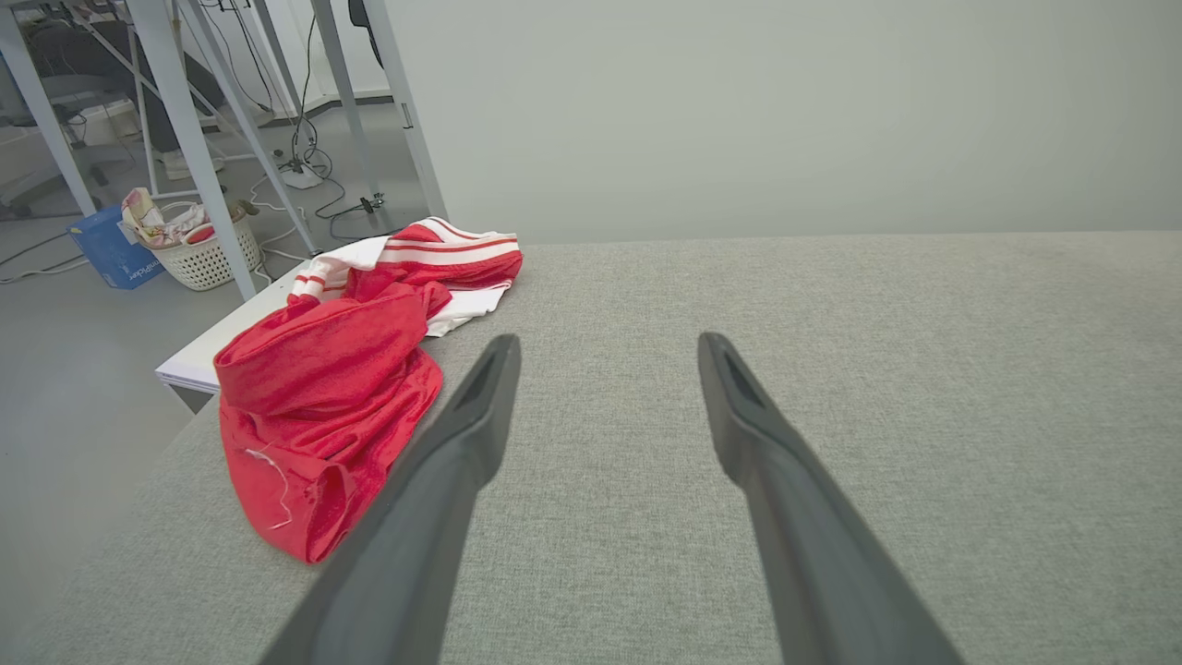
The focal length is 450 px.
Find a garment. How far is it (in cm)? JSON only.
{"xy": [322, 388], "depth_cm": 26.0}
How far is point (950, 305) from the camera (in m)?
0.324
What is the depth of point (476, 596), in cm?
20.5
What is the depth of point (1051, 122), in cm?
52.5
